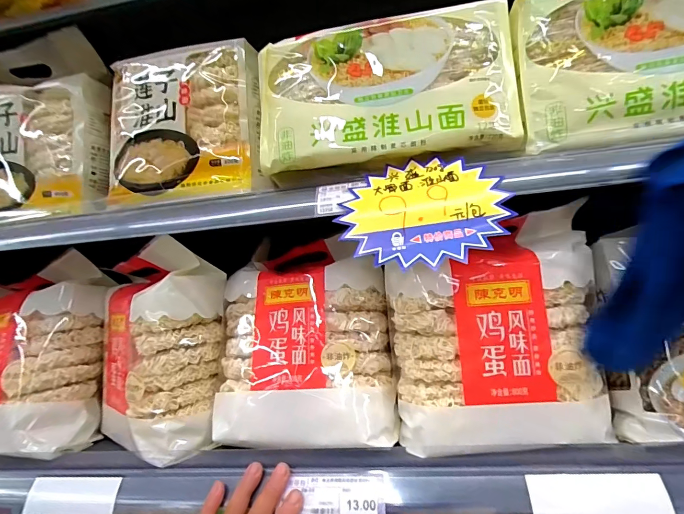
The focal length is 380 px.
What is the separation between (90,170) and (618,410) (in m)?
0.634

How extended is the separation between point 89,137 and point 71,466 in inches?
14.74

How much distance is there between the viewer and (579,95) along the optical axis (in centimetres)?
33.1

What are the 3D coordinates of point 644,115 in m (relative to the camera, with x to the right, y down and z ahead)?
(0.261, -0.122, 0.324)

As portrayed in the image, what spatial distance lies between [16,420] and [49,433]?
1.39 inches

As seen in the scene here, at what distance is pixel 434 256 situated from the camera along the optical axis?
298 mm

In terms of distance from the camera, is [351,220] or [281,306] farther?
[281,306]

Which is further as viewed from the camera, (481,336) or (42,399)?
(42,399)

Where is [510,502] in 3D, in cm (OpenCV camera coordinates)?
(13.7, 19.9, 30.4)

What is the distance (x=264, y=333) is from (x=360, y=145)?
0.707 feet

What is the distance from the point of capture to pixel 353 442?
0.353 meters

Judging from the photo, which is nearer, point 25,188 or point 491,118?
point 491,118

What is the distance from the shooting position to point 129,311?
41.4 cm

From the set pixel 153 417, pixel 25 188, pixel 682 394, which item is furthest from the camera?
pixel 25 188

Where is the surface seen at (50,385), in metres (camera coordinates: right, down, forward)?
(-0.341, 0.150, 0.439)

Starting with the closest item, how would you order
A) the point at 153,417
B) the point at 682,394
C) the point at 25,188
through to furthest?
the point at 682,394 → the point at 153,417 → the point at 25,188

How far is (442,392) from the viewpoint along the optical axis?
0.346 metres

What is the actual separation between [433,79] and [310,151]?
0.131 meters

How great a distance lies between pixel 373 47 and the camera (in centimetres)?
35.5

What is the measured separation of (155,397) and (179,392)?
23 mm

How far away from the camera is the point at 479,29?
34.9 centimetres

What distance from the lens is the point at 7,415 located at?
412mm

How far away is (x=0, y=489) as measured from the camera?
1.285 ft
